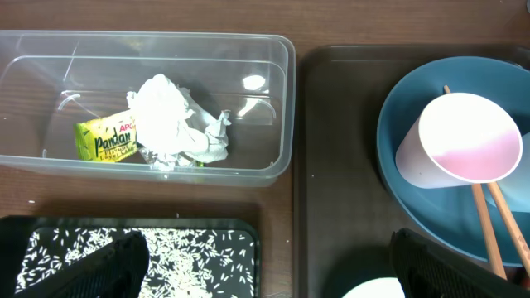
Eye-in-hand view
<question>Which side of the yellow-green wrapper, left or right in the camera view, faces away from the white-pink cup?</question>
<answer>left</answer>
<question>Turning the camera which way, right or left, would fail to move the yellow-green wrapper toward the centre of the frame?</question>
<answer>right</answer>
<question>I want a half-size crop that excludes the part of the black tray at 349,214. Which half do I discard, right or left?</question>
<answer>right</answer>
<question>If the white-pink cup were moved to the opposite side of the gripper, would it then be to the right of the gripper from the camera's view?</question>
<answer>no</answer>
